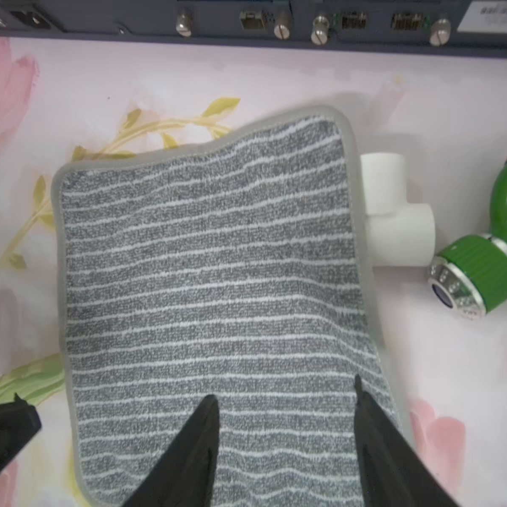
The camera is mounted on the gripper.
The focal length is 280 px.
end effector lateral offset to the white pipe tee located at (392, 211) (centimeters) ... 6 right
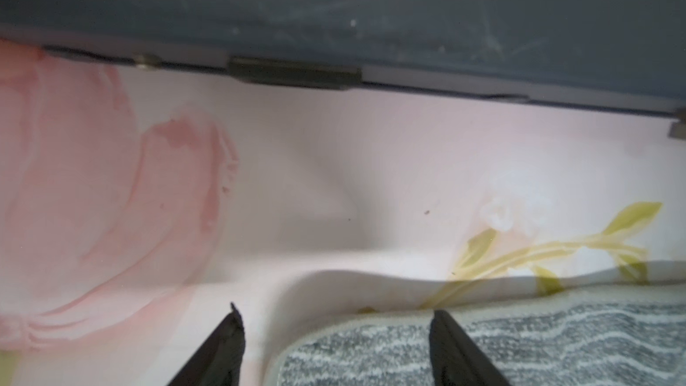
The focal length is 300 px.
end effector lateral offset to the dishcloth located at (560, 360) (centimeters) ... 11 right
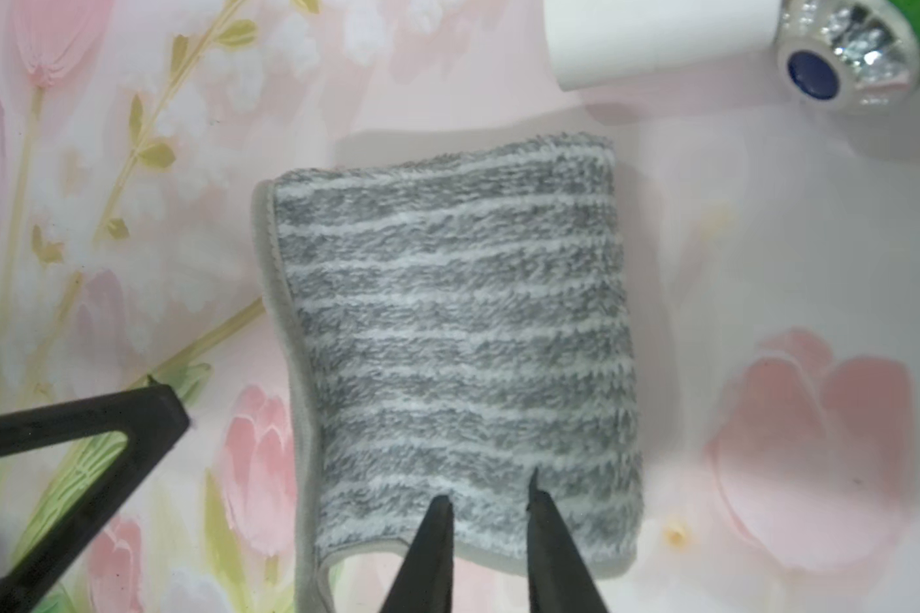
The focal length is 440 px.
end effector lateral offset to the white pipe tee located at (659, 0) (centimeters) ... 5 right
